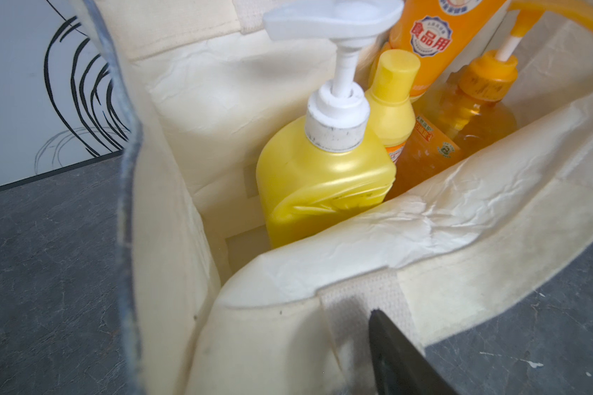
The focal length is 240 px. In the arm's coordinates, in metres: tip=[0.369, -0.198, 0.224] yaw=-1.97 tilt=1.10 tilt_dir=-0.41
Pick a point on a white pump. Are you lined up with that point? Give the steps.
White pump: at (345, 20)
Where the gripper would land, going straight down: (295, 319)
Gap right in the image: about 0.018 m
Gap up in the image: about 0.086 m
Image right, in the arm's axes = (cos(yaw), sin(yaw)) = (cos(-1.97), sin(-1.97)) = (-0.389, -0.921)
Image up, in the arm's axes = (-sin(yaw), cos(yaw)) = (0.921, -0.389)
Move = gap right * image right + gap up * image up = 0.018 * (-0.389, -0.921) + 0.086 * (0.921, -0.389) = (0.072, -0.050) m
New position = tip + move = (0.369, -0.198) + (0.072, -0.050) = (0.441, -0.248) m
Distance to move = sqrt(0.072^2 + (-0.050)^2) = 0.088 m
Lined up (within 0.02 m)? 0.088 >= 0.02, so no
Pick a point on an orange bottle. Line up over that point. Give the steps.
Orange bottle: at (453, 1)
Where the gripper would land, going straight down: (295, 319)
Gap right in the image: about 0.096 m
Gap up in the image: about 0.154 m
Image right, in the arm's axes = (cos(yaw), sin(yaw)) = (cos(-1.97), sin(-1.97)) = (-0.389, -0.921)
Image up, in the arm's axes = (-sin(yaw), cos(yaw)) = (0.921, -0.389)
Move = gap right * image right + gap up * image up = 0.096 * (-0.389, -0.921) + 0.154 * (0.921, -0.389) = (0.104, -0.148) m
New position = tip + move = (0.369, -0.198) + (0.104, -0.148) = (0.473, -0.346) m
Distance to move = sqrt(0.104^2 + (-0.148)^2) = 0.181 m
Lined up before the move (within 0.02 m)? 0.181 >= 0.02, so no
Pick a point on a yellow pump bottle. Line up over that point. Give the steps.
Yellow pump bottle: at (465, 120)
Where the gripper would land, going straight down: (295, 319)
Gap right in the image: about 0.156 m
Gap up in the image: about 0.156 m
Image right, in the arm's axes = (cos(yaw), sin(yaw)) = (cos(-1.97), sin(-1.97)) = (-0.389, -0.921)
Image up, in the arm's axes = (-sin(yaw), cos(yaw)) = (0.921, -0.389)
Move = gap right * image right + gap up * image up = 0.156 * (-0.389, -0.921) + 0.156 * (0.921, -0.389) = (0.083, -0.204) m
New position = tip + move = (0.369, -0.198) + (0.083, -0.204) = (0.452, -0.402) m
Distance to move = sqrt(0.083^2 + (-0.204)^2) = 0.220 m
Lined up before the move (within 0.02 m)? 0.220 >= 0.02, so no
